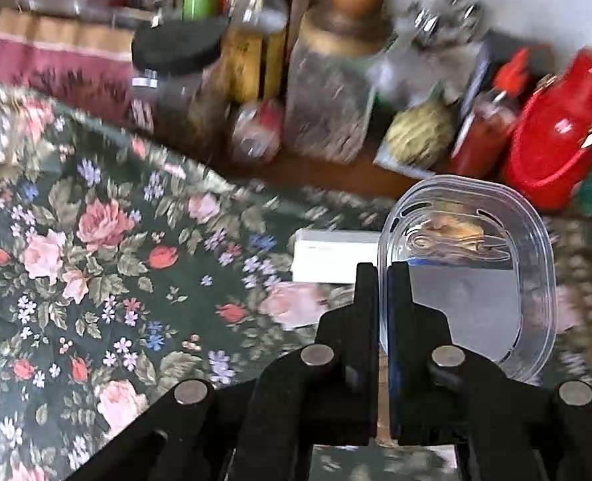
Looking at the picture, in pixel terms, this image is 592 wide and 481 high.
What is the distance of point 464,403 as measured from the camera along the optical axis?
0.227 feet

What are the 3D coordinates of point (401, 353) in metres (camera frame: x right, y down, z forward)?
(0.023, 0.026, 0.088)

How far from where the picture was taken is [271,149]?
0.417m

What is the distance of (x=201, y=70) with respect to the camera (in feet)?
1.079

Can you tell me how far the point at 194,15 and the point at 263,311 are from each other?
0.380 meters

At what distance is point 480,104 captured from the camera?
389 millimetres

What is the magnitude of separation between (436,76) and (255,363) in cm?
41.9

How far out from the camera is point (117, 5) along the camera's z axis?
49.4 centimetres

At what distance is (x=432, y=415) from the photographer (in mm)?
71

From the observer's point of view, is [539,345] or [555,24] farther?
[555,24]

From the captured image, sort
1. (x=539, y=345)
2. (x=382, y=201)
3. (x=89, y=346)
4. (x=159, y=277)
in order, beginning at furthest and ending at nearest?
(x=382, y=201) > (x=159, y=277) > (x=89, y=346) > (x=539, y=345)

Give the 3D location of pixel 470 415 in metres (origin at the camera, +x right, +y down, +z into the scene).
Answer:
(0.029, 0.033, 0.064)

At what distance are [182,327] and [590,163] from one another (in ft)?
1.379

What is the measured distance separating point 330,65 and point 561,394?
0.349m

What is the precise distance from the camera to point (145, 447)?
66 millimetres

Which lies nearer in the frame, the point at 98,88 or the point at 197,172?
the point at 197,172

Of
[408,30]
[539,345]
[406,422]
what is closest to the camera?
[406,422]

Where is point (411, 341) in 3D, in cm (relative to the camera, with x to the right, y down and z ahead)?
(2.6, 2.4, 9.1)

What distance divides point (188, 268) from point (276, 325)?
9.3 cm

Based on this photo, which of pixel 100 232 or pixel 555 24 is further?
pixel 555 24

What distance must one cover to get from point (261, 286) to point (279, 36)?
26.3 centimetres

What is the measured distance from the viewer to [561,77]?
1.068 ft

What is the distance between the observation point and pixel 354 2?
31.4cm
